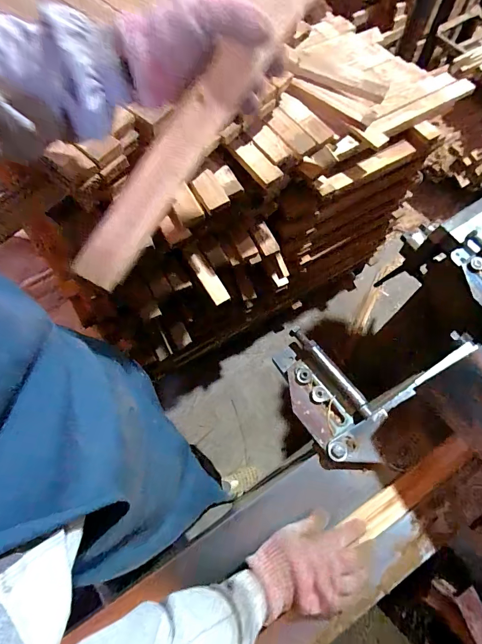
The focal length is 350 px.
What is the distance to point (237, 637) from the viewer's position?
38.7cm

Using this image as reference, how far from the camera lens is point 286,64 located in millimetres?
338

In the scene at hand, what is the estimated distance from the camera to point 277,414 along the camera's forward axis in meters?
1.402

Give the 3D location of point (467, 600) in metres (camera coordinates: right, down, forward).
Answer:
(0.528, 0.648, 0.810)

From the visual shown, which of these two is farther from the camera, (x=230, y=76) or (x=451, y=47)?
(x=451, y=47)

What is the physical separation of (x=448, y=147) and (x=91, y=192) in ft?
5.414

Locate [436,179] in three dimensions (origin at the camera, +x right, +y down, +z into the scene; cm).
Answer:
(87.9, -64.1, 158.8)

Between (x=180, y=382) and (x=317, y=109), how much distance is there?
1063 mm

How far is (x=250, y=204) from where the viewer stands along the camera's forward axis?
74.7cm

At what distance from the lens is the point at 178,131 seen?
35.0cm

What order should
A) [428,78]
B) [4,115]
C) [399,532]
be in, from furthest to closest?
[428,78] → [399,532] → [4,115]

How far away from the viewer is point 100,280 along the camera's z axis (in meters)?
0.373

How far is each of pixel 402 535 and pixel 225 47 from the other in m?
0.649

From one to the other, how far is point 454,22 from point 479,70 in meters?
0.380

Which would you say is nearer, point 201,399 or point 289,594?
point 289,594

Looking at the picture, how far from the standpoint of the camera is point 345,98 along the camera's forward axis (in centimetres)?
67.1

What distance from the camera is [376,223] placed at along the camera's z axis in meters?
1.175

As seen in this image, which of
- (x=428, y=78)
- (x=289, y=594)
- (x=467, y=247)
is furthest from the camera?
(x=428, y=78)

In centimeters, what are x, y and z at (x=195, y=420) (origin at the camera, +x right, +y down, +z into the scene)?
(-18.0, 38.6, 138.5)

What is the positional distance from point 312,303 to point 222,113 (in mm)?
1343

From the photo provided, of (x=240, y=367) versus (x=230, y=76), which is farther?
(x=240, y=367)

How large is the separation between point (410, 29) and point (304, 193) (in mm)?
1382

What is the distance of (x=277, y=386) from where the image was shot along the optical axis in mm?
1437
